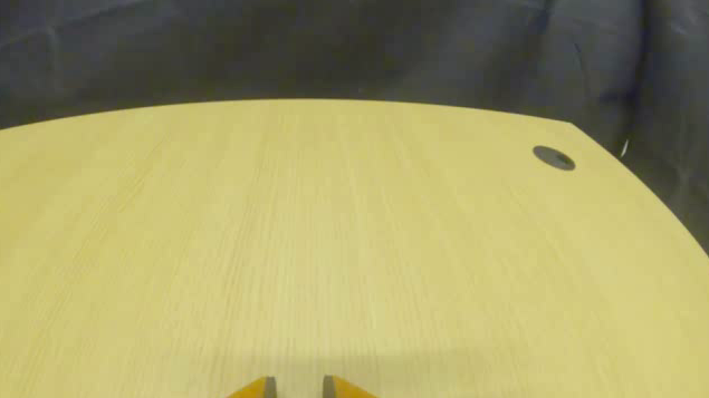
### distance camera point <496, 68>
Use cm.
58.2 cm.

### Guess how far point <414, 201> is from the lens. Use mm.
274 mm.

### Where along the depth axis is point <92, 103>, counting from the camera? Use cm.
52.7 cm.

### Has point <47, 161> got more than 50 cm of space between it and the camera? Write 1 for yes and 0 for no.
0

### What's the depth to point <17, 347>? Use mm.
122 mm.

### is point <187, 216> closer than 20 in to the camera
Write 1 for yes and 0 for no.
1

